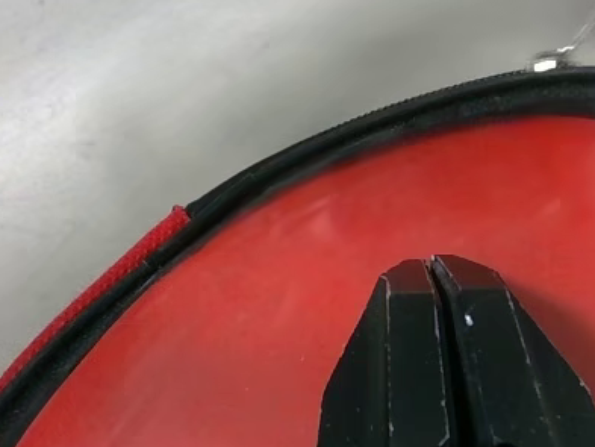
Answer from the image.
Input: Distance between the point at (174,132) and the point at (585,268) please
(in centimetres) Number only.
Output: 10.5
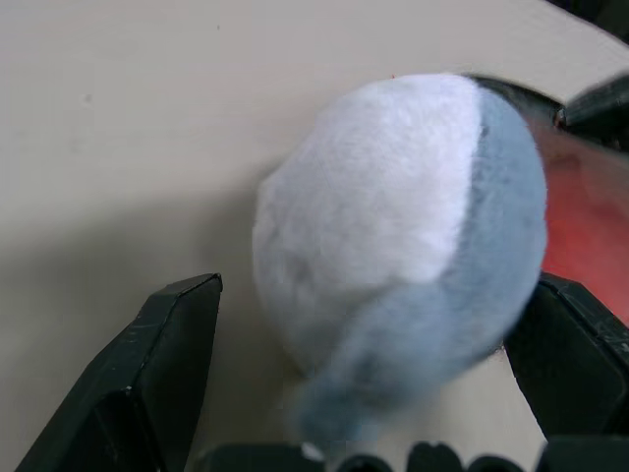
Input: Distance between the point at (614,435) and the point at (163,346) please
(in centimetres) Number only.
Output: 7.5
